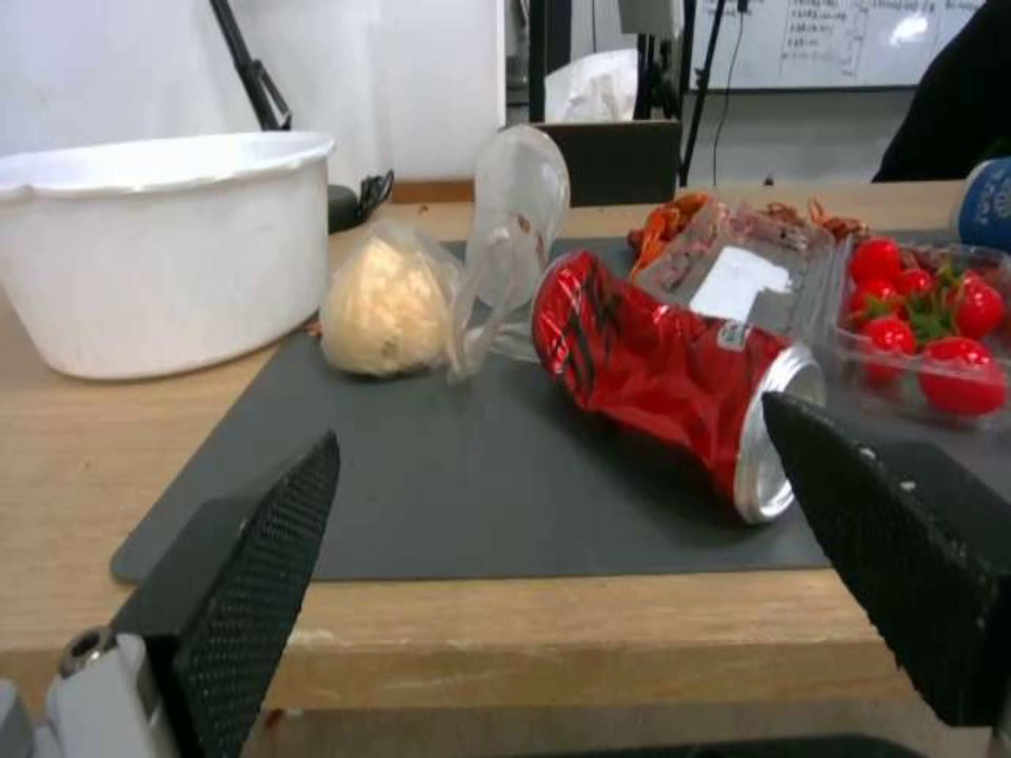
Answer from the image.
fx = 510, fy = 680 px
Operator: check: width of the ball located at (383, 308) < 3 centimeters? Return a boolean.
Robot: false
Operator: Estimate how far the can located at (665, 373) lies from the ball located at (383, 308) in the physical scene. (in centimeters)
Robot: It comes to 16 centimeters.
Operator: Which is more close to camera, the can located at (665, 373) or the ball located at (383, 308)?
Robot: Pretty sure it's the can.
